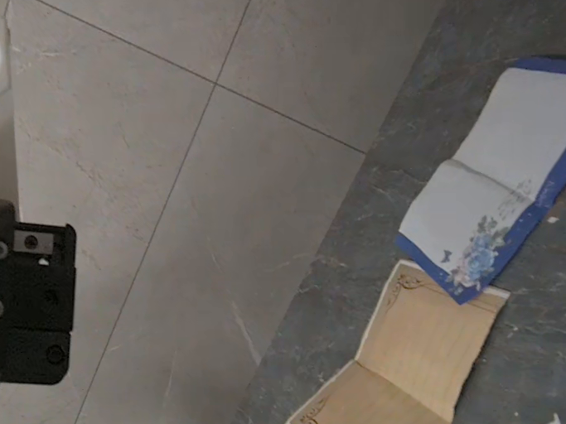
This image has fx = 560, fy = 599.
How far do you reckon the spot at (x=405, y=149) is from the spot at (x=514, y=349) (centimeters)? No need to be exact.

25 cm

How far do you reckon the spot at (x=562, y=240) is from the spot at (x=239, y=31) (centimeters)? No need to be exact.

39 cm

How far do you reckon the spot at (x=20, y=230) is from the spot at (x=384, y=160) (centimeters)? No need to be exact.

48 cm

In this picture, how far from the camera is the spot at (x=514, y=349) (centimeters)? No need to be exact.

43 cm

